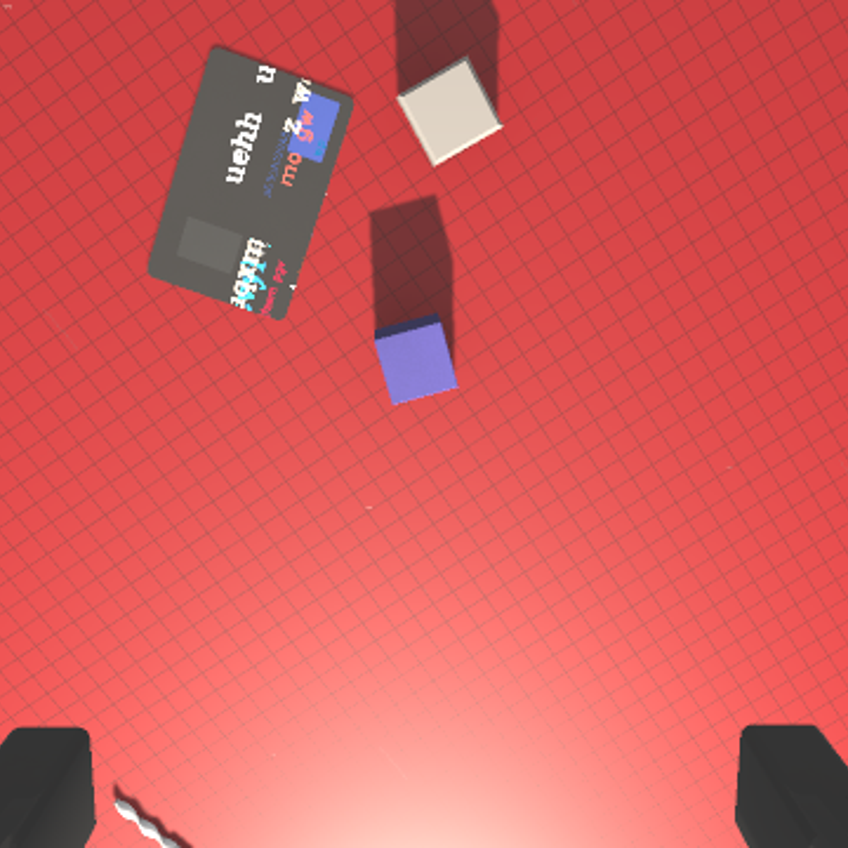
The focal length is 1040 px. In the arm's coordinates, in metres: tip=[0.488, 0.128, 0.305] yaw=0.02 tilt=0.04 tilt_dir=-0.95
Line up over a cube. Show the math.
Cube: pixel (415, 359)
Spot straight below the gripper: (399, 372)
Error right in the picture: about 0.006 m
Error up in the picture: about 0.005 m
Picture right, in the arm's axes = (cos(yaw), sin(yaw)) = (cos(0.02), sin(0.02)) = (1.000, 0.020)
Picture up, in the arm's axes = (-sin(yaw), cos(yaw)) = (-0.020, 1.000)
Move = error right * picture right + error up * picture up = 0.006 * (1.000, 0.020) + 0.005 * (-0.020, 1.000) = (0.006, 0.005) m
Goal = tip + move = (0.488, 0.128) + (0.006, 0.005) = (0.494, 0.133) m
Distance to move = sqrt(0.006^2 + 0.005^2) = 0.008 m
Lined up to begin with (within 0.02 m)? 0.008 < 0.02, so yes
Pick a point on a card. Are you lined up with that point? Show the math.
Card: pixel (248, 184)
Spot straight below the gripper: (399, 372)
Error right in the picture: about -0.055 m
Error up in the picture: about 0.066 m
Picture right, in the arm's axes = (cos(yaw), sin(yaw)) = (cos(0.02), sin(0.02)) = (1.000, 0.020)
Picture up, in the arm's axes = (-sin(yaw), cos(yaw)) = (-0.020, 1.000)
Move = error right * picture right + error up * picture up = -0.055 * (1.000, 0.020) + 0.066 * (-0.020, 1.000) = (-0.056, 0.065) m
Goal = tip + move = (0.488, 0.128) + (-0.056, 0.065) = (0.432, 0.193) m
Distance to move = sqrt((-0.056)^2 + 0.065^2) = 0.086 m
Lined up (within 0.02 m)? 0.086 >= 0.02, so no
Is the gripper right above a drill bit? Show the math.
Drill bit: pixel (142, 823)
Spot straight below the gripper: (399, 372)
Error right in the picture: about -0.108 m
Error up in the picture: about -0.197 m
Picture right, in the arm's axes = (cos(yaw), sin(yaw)) = (cos(0.02), sin(0.02)) = (1.000, 0.020)
Picture up, in the arm's axes = (-sin(yaw), cos(yaw)) = (-0.020, 1.000)
Move = error right * picture right + error up * picture up = -0.108 * (1.000, 0.020) + (-0.197) * (-0.020, 1.000) = (-0.104, -0.199) m
Goal = tip + move = (0.488, 0.128) + (-0.104, -0.199) = (0.384, -0.071) m
Distance to move = sqrt((-0.104)^2 + (-0.199)^2) = 0.225 m
Lined up (within 0.02 m)? 0.225 >= 0.02, so no
